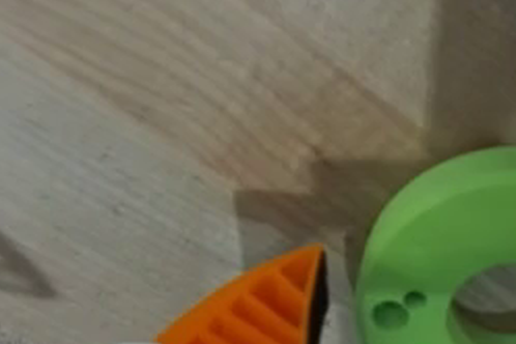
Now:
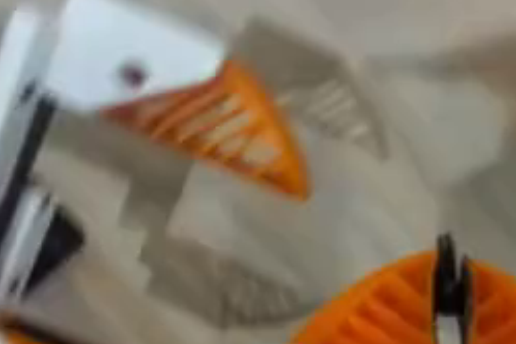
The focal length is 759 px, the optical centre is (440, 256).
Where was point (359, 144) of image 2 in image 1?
out of view
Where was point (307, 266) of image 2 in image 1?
out of view
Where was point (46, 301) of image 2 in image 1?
out of view
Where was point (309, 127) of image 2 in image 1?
out of view
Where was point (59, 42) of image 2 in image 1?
out of view
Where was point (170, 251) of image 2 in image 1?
out of view
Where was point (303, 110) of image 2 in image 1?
out of view
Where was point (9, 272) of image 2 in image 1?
out of view
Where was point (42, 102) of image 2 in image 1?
out of view
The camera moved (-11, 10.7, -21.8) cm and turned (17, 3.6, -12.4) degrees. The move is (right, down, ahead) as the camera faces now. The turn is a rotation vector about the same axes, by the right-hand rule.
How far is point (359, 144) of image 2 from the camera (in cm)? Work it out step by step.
Same point in image 1: out of view, so can't triangulate
Depth by eye ≈ 43.0 cm
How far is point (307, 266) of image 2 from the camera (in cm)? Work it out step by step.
Same point in image 1: out of view, so can't triangulate
Depth by eye ≈ 45.1 cm
